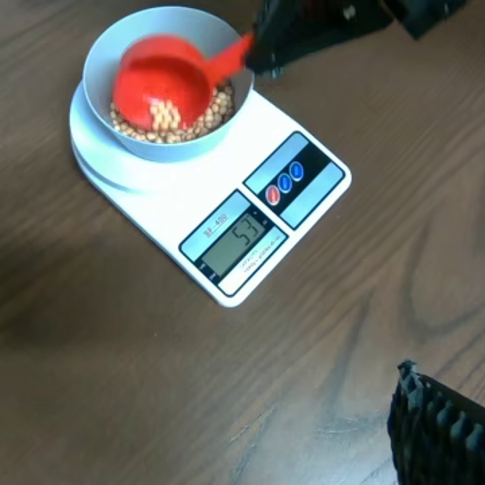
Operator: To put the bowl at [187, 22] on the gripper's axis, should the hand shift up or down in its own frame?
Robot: up
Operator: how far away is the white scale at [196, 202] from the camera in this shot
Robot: 0.338 metres
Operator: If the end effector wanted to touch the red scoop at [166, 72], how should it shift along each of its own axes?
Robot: left 0.014 metres, then up 0.048 metres, then forward 0.228 metres
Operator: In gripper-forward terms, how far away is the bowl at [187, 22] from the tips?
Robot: 0.299 metres
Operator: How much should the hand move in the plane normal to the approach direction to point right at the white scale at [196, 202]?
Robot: right 0.006 metres, then down 0.049 metres
